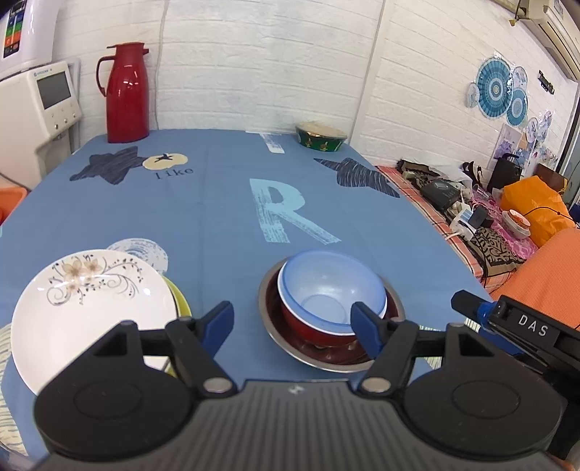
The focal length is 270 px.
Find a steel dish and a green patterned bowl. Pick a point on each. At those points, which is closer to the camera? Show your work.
Steel dish: pixel (275, 333), depth ~ 21.5 cm
Green patterned bowl: pixel (320, 136), depth ~ 73.0 cm
Depths: 21.5 < 73.0
Closer: steel dish
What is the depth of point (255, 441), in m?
0.042
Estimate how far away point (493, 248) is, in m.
0.683
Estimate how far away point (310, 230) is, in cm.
42.2
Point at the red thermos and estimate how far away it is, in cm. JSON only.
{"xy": [125, 92], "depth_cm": 54.1}
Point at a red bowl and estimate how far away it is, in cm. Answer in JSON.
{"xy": [308, 328], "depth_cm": 22.0}
